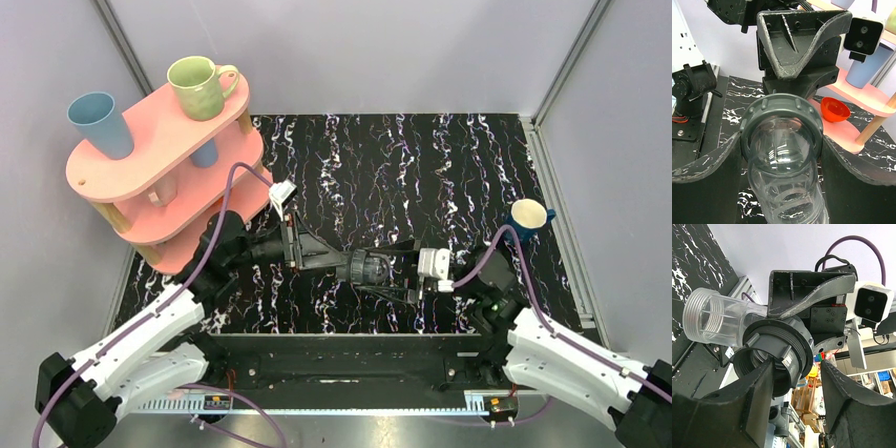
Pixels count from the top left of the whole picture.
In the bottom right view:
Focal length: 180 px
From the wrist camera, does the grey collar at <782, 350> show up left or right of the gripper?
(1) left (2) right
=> 1
